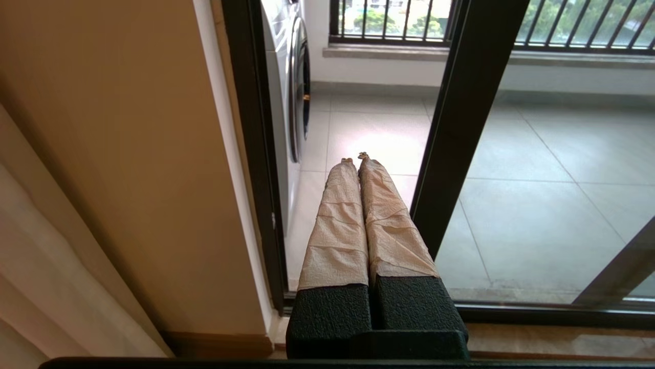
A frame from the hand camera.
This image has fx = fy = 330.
### The surface at x=490, y=159 is how far from the camera?
Depth: 69.3 cm.

### Say whether the surface at x=20, y=251 is located less than 69 cm from the camera that shot this. Answer yes or no.
Yes.

### Now find how far the surface at x=490, y=159 is from the surface at x=211, y=146.
54.7 cm or so.

